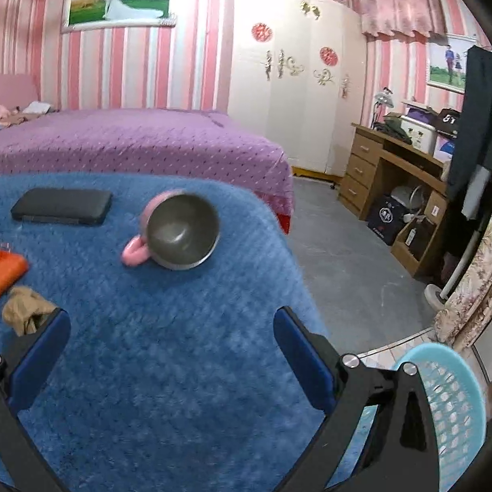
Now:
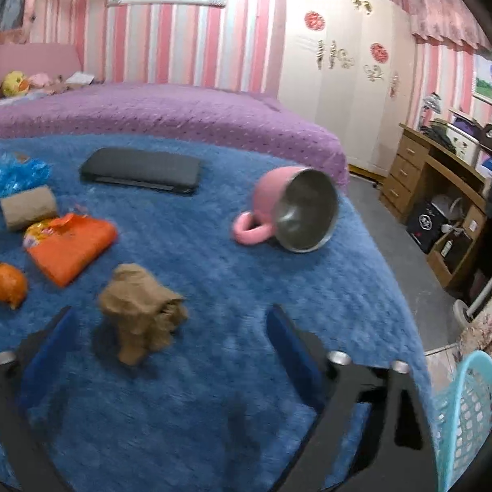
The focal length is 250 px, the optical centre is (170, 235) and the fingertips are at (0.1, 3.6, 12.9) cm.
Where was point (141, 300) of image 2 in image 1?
[20, 311]
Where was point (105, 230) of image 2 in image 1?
[18, 262]
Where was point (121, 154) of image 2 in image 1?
[43, 194]
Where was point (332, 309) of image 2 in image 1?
[205, 318]
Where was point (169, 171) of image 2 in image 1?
[77, 206]
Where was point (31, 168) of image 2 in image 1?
out of view
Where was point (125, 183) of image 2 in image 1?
[45, 220]
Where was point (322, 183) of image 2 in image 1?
[198, 204]
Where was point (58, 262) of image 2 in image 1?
out of view
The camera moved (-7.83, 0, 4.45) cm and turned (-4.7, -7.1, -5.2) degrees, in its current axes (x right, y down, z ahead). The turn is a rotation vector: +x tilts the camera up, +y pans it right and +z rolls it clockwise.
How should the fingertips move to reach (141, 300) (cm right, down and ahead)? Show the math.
Same point in image 1: (20, 311)
Lens distortion: too large to triangulate
Depth by eye ≈ 12.5 cm
Right of the camera ≈ -1.5 cm
Down from the camera ≈ 3.4 cm
Offset = (right, down, depth) − fingertips = (-1.5, 3.4, 12.5) − (0.1, 3.6, 12.9) = (-1.6, -0.2, -0.4) cm
Would closing now pinch that exact spot? yes
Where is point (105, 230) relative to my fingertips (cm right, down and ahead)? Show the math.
Same point in image 1: (18, 262)
Lens distortion: too large to triangulate
Depth by eye ≈ 20.1 cm
Right of the camera ≈ -5.4 cm
Down from the camera ≈ -0.4 cm
Offset = (right, down, depth) − fingertips = (-5.4, -0.4, 20.1) − (0.1, 3.6, 12.9) = (-5.5, -4.0, 7.2) cm
Would closing now pinch that exact spot? no
